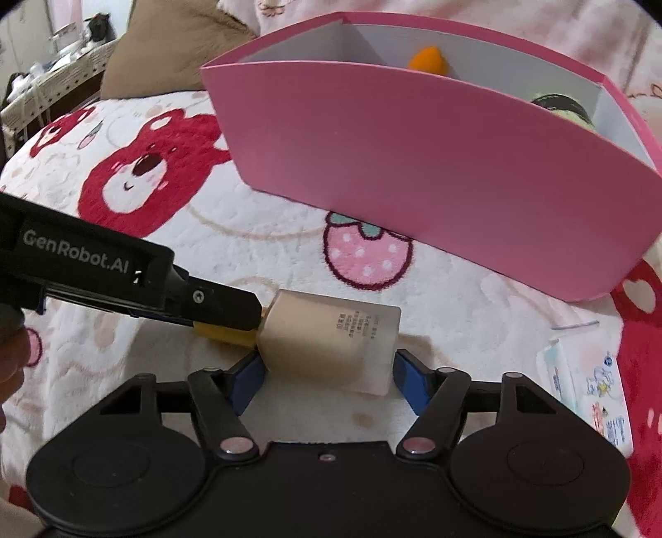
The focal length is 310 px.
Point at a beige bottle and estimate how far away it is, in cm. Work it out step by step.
Position in the image: (331, 344)
Opposite edges: (257, 331), (394, 352)
Size in pixels = √((394 - 257)² + (352 - 331)²) = 139 px
Real size ≈ 5.9 cm
Depth = focal length · real size / size in pixels = 310 · 5.9 / 139 = 13.2 cm
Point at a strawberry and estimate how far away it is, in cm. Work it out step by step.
Position in the image: (366, 259)
Opposite edges: (323, 244), (407, 270)
Size in pixels = √((407 - 323)² + (270 - 244)²) = 88 px
Real size ≈ 5.6 cm
Depth = focal length · real size / size in pixels = 310 · 5.6 / 88 = 19.7 cm
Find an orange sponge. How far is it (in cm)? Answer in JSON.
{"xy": [428, 60], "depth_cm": 22.3}
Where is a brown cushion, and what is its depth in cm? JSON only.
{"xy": [174, 46], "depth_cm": 36.4}
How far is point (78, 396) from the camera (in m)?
0.144
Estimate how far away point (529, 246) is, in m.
0.142
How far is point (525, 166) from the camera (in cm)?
10.9
